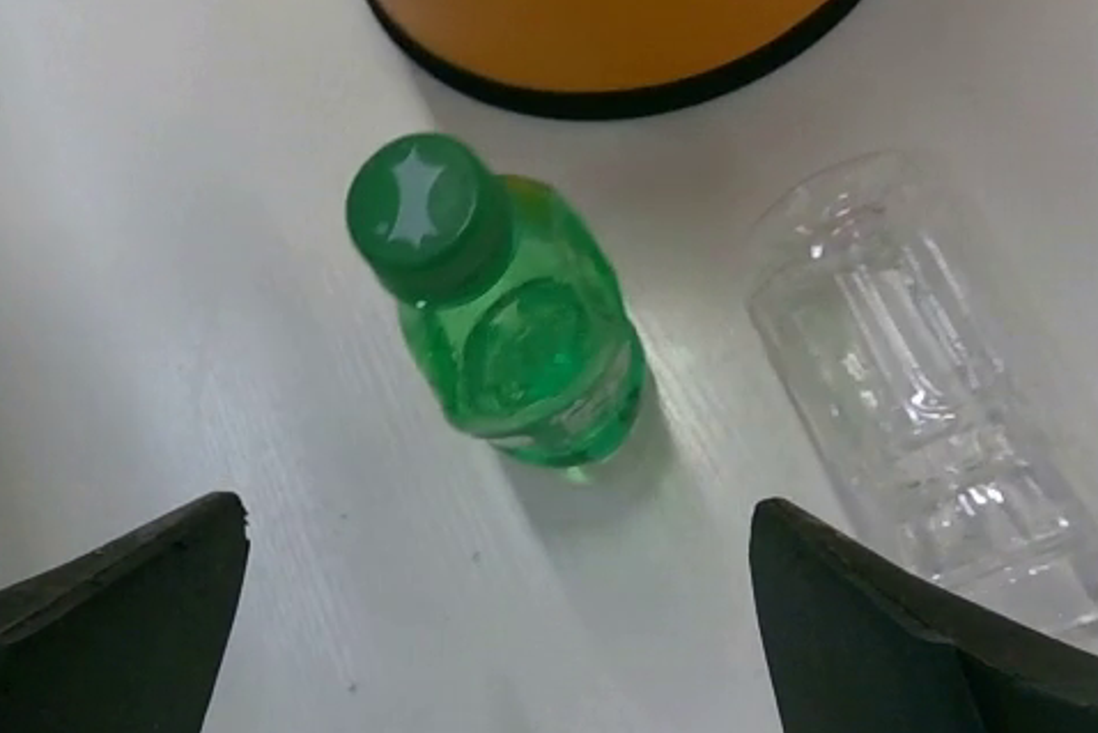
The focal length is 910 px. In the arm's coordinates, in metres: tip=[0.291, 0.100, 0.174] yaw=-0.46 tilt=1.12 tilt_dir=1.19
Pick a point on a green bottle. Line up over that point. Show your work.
Green bottle: pixel (520, 334)
Going straight down, the gripper lands at: (597, 572)
Error right in the image ≈ -0.004 m
Error up in the image ≈ 0.047 m
Image right, in the arm's axes = (cos(yaw), sin(yaw)) = (cos(-0.46), sin(-0.46)) = (0.896, -0.444)
Image up, in the arm's axes = (-sin(yaw), cos(yaw)) = (0.444, 0.896)
Move = error right × image right + error up × image up = -0.004 × (0.896, -0.444) + 0.047 × (0.444, 0.896) = (0.017, 0.044) m
Goal = tip + move = (0.291, 0.100) + (0.017, 0.044) = (0.308, 0.144) m
Distance to move = √(0.017² + 0.044²) = 0.047 m
Already lined up (within 0.02 m)? 0.047 ≥ 0.02, so no
